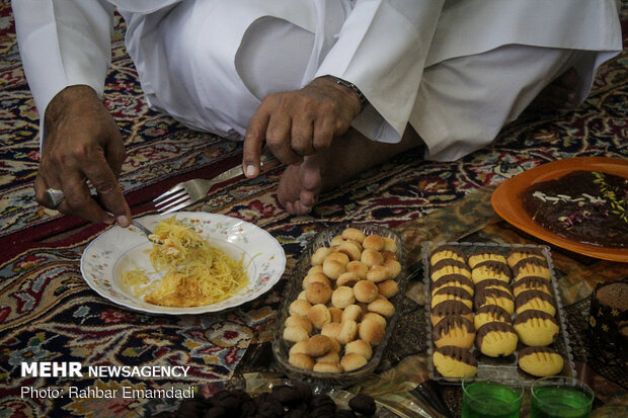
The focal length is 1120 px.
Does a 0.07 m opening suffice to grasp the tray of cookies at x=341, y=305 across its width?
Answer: no
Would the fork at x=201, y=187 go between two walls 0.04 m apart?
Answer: yes
